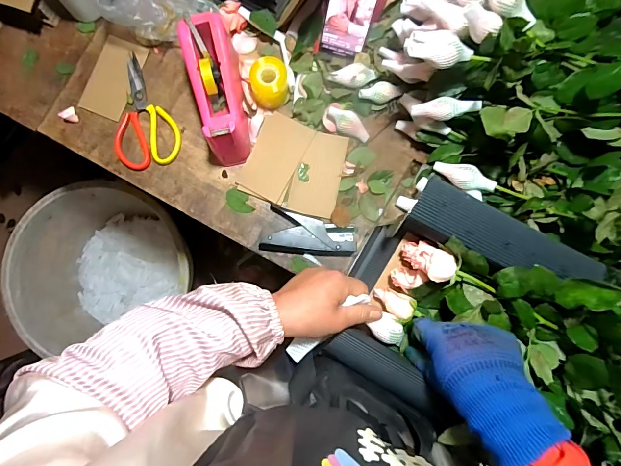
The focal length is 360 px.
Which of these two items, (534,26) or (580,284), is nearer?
(580,284)

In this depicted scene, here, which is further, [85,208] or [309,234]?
[85,208]

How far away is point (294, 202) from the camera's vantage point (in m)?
0.603

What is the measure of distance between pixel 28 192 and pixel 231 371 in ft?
4.764

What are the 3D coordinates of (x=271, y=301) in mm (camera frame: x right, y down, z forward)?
(-43, 73, 384)

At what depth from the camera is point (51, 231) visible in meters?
1.095

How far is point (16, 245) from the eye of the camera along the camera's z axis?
999 millimetres

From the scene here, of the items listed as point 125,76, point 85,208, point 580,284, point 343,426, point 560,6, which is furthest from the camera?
point 85,208

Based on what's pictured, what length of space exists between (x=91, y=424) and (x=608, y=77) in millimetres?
633

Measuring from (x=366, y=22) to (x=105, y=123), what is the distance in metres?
0.472

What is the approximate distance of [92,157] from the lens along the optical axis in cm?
58.8

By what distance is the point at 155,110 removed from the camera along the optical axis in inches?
23.51

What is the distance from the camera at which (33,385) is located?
27.9cm

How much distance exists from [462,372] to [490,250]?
140mm

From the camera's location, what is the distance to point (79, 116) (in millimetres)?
599

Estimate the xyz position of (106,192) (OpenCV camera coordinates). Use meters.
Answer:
(-0.699, -0.141, 1.171)

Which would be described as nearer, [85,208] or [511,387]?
[511,387]

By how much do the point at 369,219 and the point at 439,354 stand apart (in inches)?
10.76

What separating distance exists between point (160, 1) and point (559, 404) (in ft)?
2.570

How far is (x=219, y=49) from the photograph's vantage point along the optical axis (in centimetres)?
53.0

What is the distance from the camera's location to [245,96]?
0.609 m

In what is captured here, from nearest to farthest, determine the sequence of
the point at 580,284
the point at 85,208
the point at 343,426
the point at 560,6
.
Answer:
1. the point at 343,426
2. the point at 580,284
3. the point at 560,6
4. the point at 85,208

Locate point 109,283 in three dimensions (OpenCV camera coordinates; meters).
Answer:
(-0.718, 0.179, 1.221)
